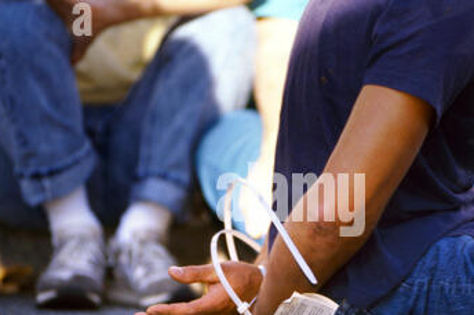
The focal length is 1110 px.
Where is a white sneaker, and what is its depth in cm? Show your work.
Location: (73, 273)
Edge pixels: (57, 307), (93, 231)
Size in pixels = √((93 − 57)² + (307 − 231)²) = 84 px
True size ≈ 16.2 cm
Depth = focal length × true size / size in pixels = 1110 × 16.2 / 84 = 214.1 cm
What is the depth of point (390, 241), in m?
1.396
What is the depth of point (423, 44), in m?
1.278
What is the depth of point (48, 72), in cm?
218.2
